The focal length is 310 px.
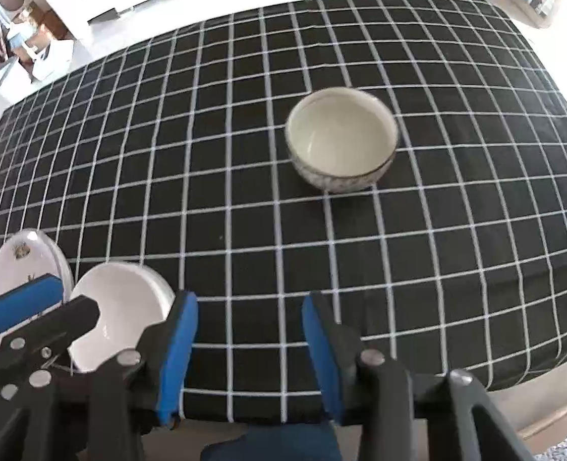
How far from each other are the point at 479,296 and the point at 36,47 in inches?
86.14

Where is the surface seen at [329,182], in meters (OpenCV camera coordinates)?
(0.040, -0.041, 0.264)

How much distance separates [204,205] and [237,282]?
0.304 feet

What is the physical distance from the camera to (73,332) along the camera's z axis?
4.32 inches

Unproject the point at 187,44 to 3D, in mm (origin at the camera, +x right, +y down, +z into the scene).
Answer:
(-150, -304, 419)

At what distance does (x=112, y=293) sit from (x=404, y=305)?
273 mm

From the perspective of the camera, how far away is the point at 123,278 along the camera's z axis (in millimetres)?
244

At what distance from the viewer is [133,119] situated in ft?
1.257

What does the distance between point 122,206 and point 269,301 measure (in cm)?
21.3

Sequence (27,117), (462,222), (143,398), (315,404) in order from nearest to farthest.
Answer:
(143,398) < (315,404) < (462,222) < (27,117)

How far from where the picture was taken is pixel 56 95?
0.447 m

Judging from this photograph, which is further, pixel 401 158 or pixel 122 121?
pixel 122 121

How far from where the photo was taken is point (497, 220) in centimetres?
27.7

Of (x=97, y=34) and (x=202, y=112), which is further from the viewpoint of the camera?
(x=97, y=34)

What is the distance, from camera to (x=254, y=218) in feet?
1.027

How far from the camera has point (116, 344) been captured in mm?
262

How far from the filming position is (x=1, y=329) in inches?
3.96

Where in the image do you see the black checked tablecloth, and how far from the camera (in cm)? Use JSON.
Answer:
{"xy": [450, 254], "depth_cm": 27.5}
